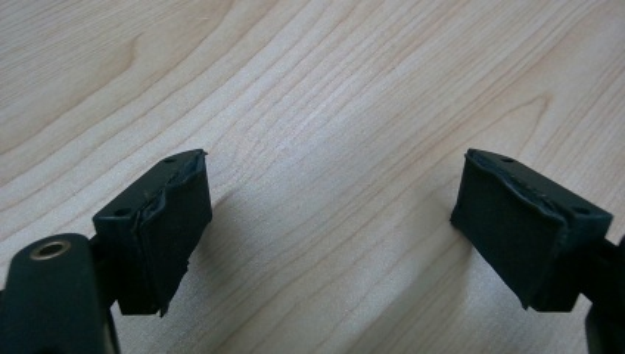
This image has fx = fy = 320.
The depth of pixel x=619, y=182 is one hundred six millimetres.
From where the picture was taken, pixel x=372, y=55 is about one hundred twenty-nine millimetres away.
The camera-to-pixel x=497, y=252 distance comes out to seventy-two millimetres.
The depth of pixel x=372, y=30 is one hundred thirty-four millimetres.
